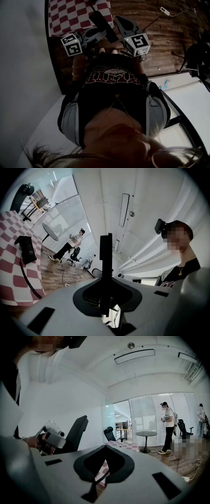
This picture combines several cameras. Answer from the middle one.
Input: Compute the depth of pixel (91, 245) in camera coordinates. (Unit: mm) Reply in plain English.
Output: From the viewpoint of this photo, pixel (91, 245) is 3996 mm away.
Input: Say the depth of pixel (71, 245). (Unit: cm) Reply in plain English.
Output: The estimated depth of pixel (71, 245) from the camera is 182.9 cm.
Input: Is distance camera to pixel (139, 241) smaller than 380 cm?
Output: Yes.
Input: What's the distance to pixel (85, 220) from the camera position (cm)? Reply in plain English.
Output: From the viewpoint of this photo, pixel (85, 220) is 233.4 cm away.
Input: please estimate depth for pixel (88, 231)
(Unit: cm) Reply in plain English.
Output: The camera is separated from pixel (88, 231) by 297.6 cm.
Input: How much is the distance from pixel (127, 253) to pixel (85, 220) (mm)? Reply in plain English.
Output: Pixel (85, 220) lies at a distance from pixel (127, 253) of about 3534 mm.
